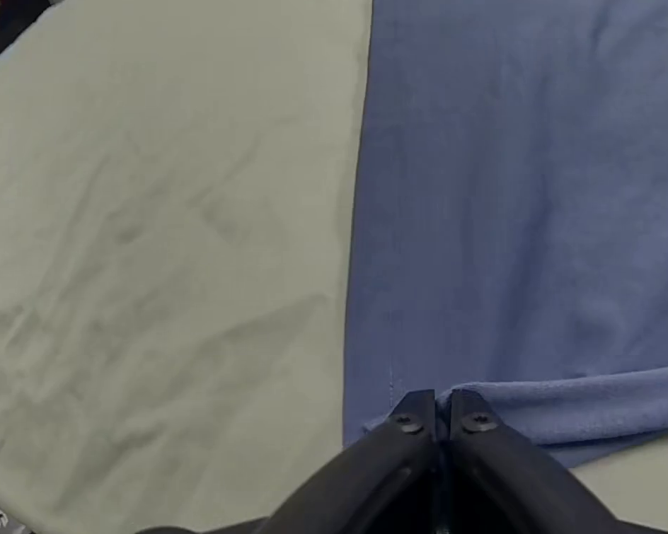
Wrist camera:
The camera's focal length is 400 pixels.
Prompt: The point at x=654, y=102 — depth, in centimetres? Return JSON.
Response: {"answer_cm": 17.9}

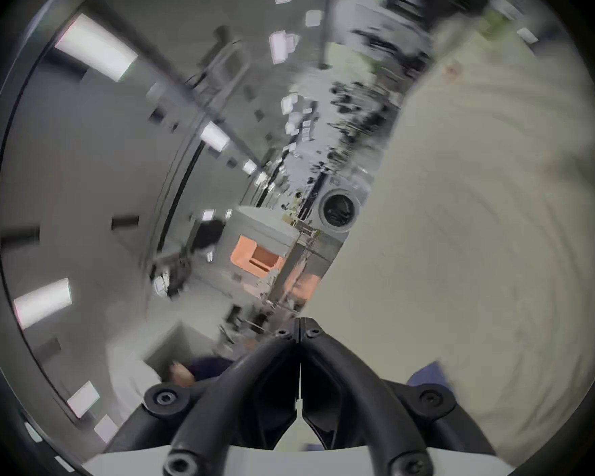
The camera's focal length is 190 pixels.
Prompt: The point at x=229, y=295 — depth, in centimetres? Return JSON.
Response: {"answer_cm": 648.5}

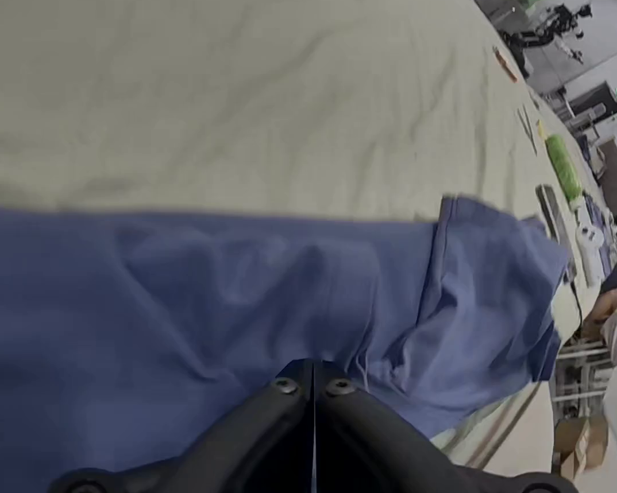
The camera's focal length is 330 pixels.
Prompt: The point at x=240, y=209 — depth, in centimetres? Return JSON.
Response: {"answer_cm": 15.5}

